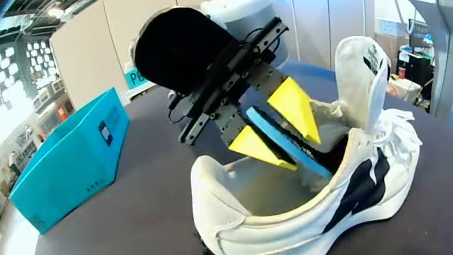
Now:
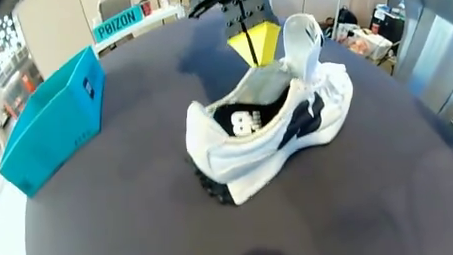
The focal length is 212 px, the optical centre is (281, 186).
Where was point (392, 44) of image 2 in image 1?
[421, 87]
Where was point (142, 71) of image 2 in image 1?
[166, 121]
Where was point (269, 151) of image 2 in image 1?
[311, 236]
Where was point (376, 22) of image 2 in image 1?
[402, 65]
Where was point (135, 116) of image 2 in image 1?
[153, 171]
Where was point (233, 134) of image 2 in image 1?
[256, 212]
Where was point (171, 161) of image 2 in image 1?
[186, 231]
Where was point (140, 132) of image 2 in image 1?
[155, 190]
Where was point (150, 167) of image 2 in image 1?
[161, 234]
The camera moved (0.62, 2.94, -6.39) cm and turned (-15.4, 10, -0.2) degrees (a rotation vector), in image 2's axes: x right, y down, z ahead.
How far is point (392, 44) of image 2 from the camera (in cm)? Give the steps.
Match in image 1: (421, 87)
Lens distortion: too large to triangulate
Depth ≈ 175.2 cm
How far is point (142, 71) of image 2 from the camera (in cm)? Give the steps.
Match in image 1: (166, 121)
Lens distortion: too large to triangulate
Depth ≈ 41.9 cm
